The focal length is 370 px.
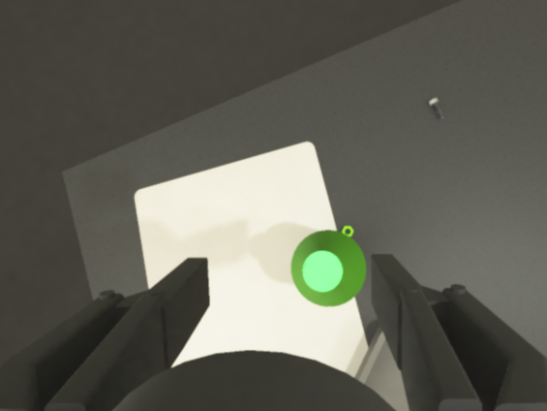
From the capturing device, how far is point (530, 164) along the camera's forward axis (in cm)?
43.9

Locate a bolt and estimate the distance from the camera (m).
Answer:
[436, 107], 0.465 m

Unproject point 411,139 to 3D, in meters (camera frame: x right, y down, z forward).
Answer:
(0.184, -0.088, 0.474)

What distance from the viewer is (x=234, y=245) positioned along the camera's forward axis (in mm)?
509

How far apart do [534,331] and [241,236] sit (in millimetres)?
374

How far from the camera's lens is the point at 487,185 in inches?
17.61

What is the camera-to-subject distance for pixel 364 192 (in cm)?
48.0

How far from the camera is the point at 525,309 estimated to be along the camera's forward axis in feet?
1.39

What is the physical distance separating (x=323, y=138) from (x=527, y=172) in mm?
261

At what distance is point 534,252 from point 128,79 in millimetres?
1540

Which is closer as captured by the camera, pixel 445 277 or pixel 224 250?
pixel 445 277

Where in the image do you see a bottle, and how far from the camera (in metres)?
[328,268], 0.281 metres

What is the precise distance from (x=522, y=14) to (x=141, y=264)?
0.62 meters

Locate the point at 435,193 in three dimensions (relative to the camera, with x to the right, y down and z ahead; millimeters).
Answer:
(208, -16, 460)

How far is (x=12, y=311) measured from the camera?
1511 mm

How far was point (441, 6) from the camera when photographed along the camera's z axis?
1295 millimetres

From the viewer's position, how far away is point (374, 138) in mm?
485

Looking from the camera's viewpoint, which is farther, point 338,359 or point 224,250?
point 224,250
